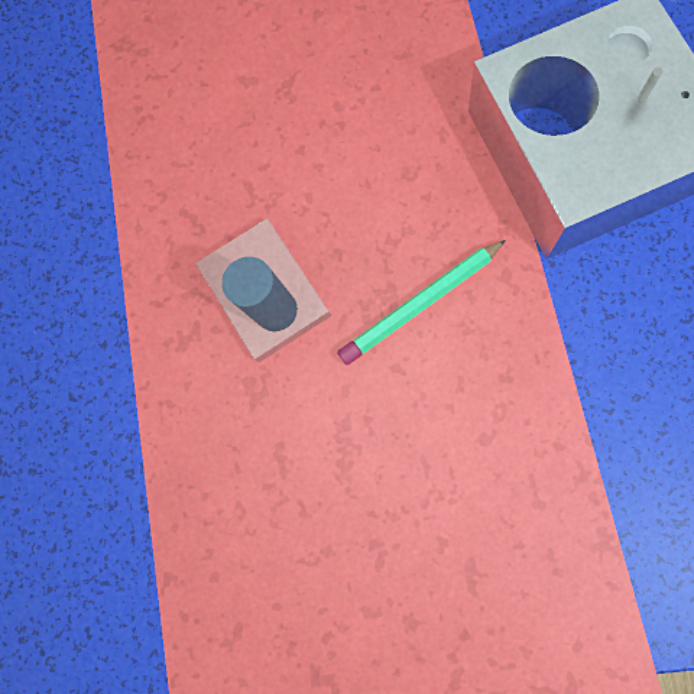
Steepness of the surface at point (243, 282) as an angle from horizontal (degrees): 0°
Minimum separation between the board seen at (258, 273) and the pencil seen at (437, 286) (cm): 2 cm
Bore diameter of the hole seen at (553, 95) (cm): 5 cm
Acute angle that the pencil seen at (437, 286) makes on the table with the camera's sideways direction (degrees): 35°
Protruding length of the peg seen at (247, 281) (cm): 5 cm
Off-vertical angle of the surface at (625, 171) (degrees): 90°
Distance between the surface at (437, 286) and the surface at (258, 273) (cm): 10 cm
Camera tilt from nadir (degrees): 14°
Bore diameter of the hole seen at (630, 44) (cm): 2 cm
